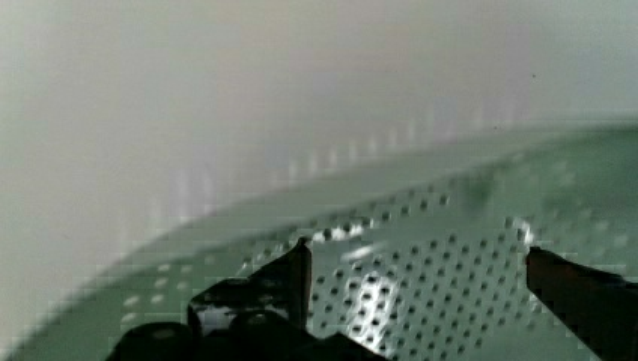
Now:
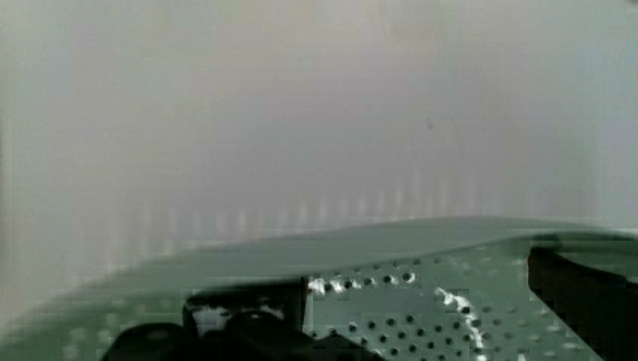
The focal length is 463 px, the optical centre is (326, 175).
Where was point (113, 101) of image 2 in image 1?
out of view
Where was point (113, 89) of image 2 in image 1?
out of view
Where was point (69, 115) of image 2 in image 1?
out of view
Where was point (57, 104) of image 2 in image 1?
out of view
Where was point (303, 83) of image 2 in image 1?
out of view
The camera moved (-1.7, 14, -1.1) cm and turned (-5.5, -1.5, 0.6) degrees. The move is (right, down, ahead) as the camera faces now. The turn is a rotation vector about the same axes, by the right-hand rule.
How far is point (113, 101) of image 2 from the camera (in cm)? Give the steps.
Same point in image 1: out of view, so can't triangulate
Estimated depth ≈ 23.0 cm
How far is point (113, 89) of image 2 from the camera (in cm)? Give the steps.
Same point in image 1: out of view, so can't triangulate
Estimated depth ≈ 23.1 cm
